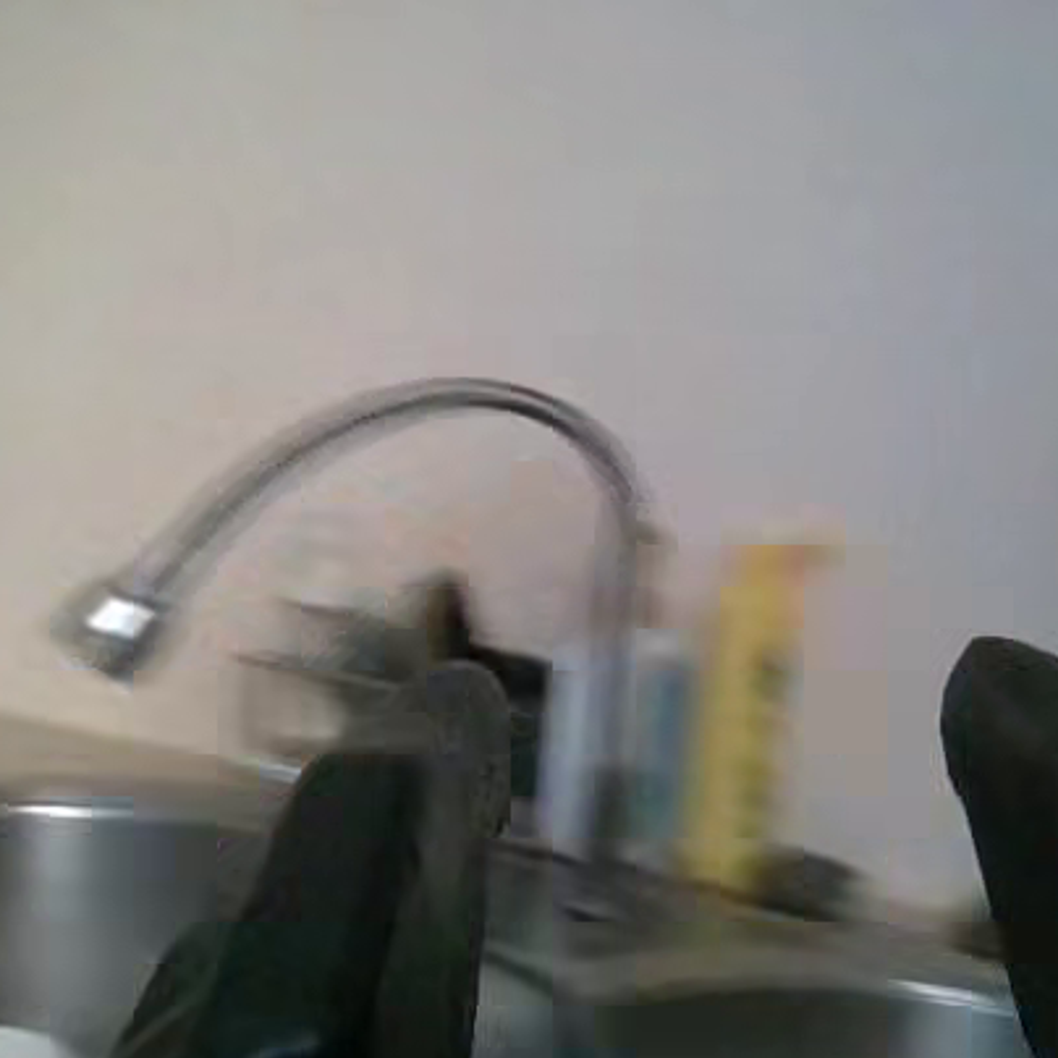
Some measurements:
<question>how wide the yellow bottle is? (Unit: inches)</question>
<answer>Probably around 1.9 inches.</answer>
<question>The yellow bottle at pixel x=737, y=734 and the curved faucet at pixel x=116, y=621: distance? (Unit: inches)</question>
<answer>About 11.8 inches.</answer>
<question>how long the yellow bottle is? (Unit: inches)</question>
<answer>around 7.2 inches</answer>
